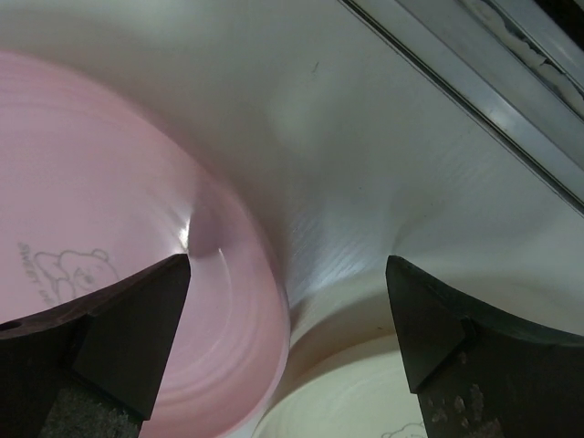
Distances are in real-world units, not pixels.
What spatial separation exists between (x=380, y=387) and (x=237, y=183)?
13.2cm

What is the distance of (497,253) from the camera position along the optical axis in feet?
0.498

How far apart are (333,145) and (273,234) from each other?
0.046 metres

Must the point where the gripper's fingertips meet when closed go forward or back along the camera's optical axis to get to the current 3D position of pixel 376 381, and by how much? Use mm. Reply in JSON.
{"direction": "forward", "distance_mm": 38}

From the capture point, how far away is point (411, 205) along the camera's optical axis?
14.4 cm

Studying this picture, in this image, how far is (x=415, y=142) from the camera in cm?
13.3

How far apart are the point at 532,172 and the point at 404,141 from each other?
0.052 m

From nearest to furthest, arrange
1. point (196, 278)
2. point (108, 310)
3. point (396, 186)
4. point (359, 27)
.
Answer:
point (108, 310), point (359, 27), point (396, 186), point (196, 278)

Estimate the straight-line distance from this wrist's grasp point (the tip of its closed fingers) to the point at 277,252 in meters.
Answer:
0.010

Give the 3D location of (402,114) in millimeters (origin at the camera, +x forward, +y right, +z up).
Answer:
(129, 37, 37)

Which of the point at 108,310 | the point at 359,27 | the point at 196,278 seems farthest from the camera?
the point at 196,278

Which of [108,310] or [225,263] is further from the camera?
[225,263]

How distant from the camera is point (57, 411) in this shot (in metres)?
0.071

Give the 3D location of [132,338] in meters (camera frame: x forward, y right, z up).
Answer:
(0.100, -0.047, -0.035)

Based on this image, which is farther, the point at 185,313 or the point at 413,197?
the point at 185,313

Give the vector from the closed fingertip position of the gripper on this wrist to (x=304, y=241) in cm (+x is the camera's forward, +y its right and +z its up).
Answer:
(0.5, 0.8, 0.8)

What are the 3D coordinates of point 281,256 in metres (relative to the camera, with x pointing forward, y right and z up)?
(0.158, -0.008, -0.018)

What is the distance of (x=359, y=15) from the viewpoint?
0.375ft

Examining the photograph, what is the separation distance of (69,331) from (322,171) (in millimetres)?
96

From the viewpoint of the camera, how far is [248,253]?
6.16 inches

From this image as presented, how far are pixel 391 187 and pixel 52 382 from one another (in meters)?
0.119

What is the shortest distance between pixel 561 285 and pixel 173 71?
183 millimetres

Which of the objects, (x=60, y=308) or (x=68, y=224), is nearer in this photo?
(x=60, y=308)

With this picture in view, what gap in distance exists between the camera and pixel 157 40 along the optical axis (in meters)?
0.122

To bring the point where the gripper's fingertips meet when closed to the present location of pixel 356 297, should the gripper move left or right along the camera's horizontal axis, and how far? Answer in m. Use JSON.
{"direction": "right", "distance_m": 0.032}

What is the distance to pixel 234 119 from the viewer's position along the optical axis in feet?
0.435

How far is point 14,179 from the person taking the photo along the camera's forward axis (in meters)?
0.146
